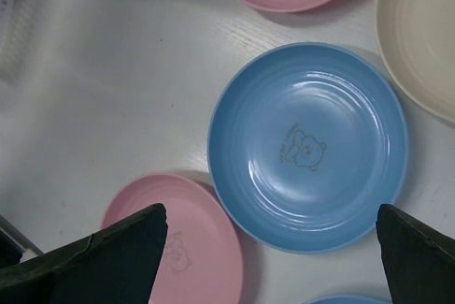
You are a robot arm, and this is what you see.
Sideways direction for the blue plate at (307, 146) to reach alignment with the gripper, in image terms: left.
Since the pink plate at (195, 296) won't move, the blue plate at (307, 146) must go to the left in the image to meet it.
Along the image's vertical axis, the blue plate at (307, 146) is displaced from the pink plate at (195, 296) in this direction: up.
